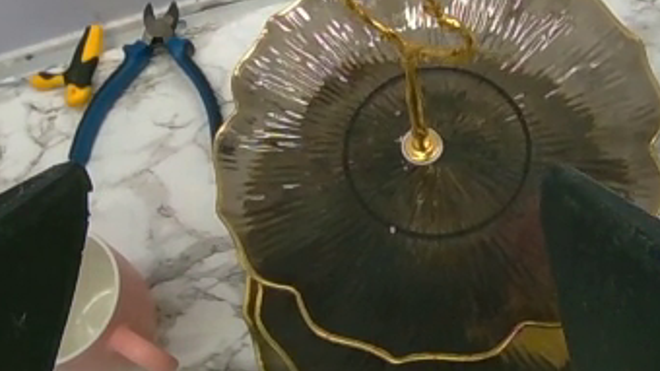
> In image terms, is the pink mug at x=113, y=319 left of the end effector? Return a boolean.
true
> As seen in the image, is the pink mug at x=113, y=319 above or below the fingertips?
below
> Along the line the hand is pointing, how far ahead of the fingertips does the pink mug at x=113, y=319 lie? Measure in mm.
92 mm
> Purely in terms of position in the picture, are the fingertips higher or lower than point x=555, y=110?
lower
